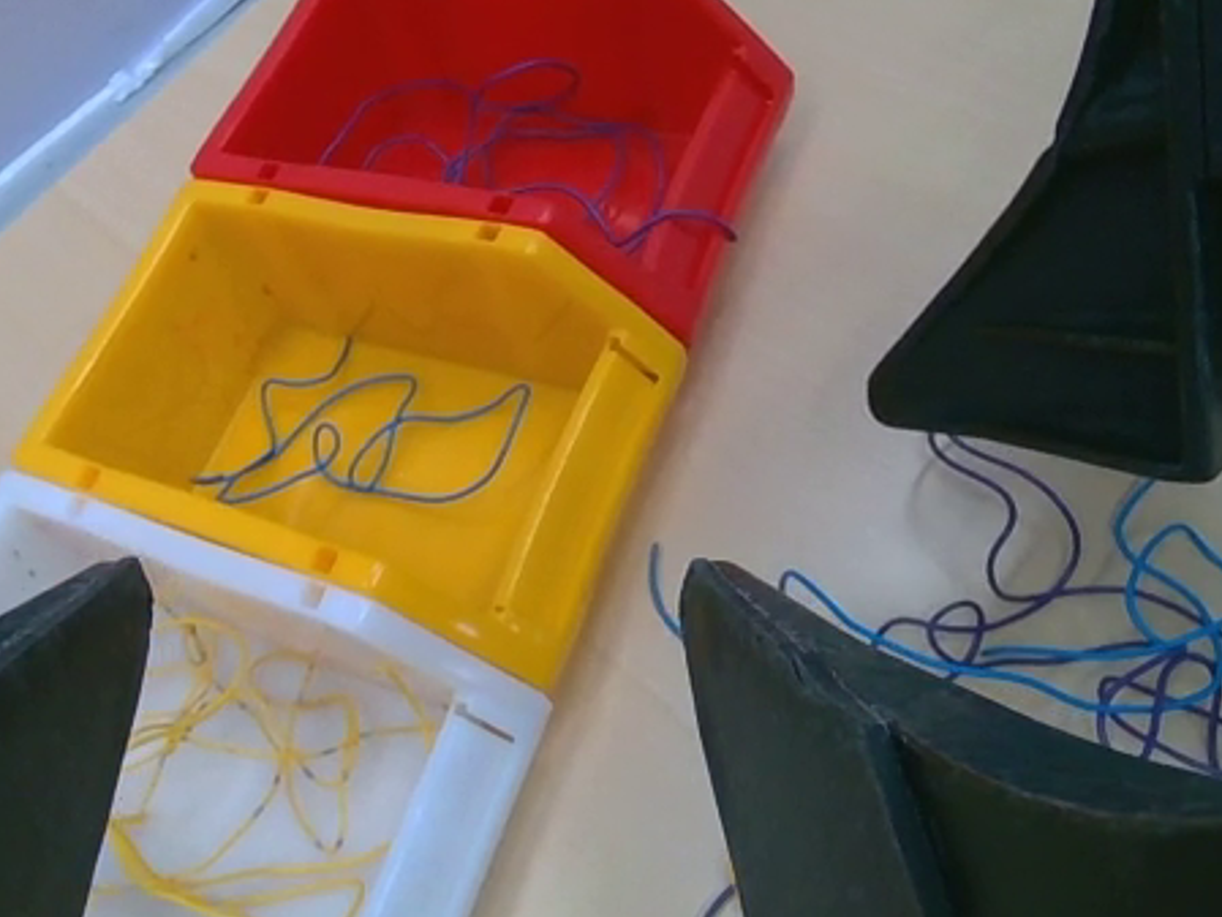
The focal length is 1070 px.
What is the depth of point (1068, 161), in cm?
18.8
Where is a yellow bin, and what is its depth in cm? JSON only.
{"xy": [273, 306], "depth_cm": 41.5}
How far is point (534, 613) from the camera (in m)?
0.304
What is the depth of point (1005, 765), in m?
0.076
